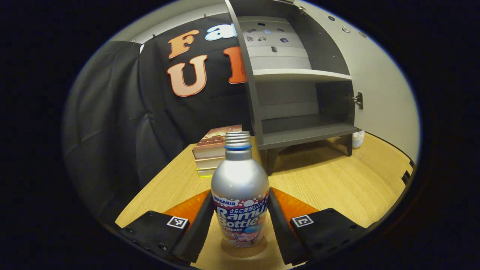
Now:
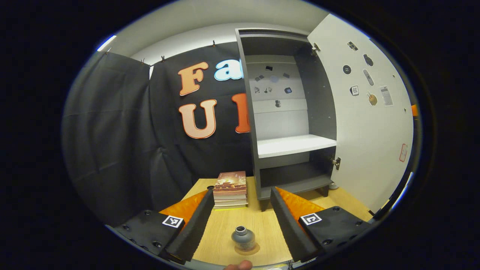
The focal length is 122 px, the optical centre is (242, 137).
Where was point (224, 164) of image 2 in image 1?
[217, 121]
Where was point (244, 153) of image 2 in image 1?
[240, 106]
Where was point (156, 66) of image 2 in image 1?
[147, 43]
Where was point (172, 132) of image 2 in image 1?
[161, 96]
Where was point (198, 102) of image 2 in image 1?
[188, 60]
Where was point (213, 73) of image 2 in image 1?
[204, 36]
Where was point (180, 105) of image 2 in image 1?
[168, 67]
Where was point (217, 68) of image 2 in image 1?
[208, 32]
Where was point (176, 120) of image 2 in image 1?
[165, 83]
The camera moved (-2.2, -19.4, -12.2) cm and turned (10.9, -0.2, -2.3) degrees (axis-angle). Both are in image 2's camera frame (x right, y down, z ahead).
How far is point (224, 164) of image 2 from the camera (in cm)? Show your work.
Same point in image 1: (217, 121)
Lens distortion: too large to triangulate
Estimated depth ≈ 92.9 cm
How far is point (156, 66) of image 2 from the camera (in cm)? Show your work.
Same point in image 1: (147, 43)
Lens distortion: too large to triangulate
Estimated depth ≈ 77.3 cm
